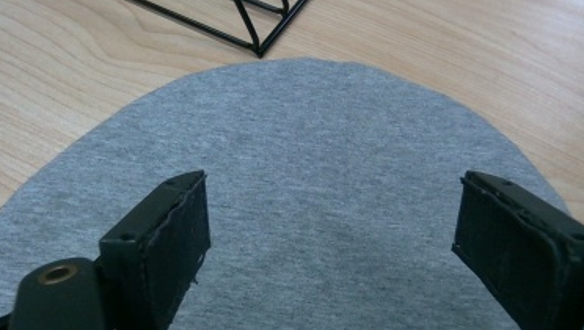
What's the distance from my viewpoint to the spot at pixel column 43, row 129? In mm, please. About 159 mm.
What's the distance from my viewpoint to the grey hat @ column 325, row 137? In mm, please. About 156 mm.
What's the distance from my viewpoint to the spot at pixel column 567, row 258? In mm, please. About 59 mm.
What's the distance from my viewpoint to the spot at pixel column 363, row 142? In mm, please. About 155 mm.
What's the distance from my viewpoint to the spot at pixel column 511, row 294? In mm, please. About 72 mm.
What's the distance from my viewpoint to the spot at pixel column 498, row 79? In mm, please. About 185 mm.
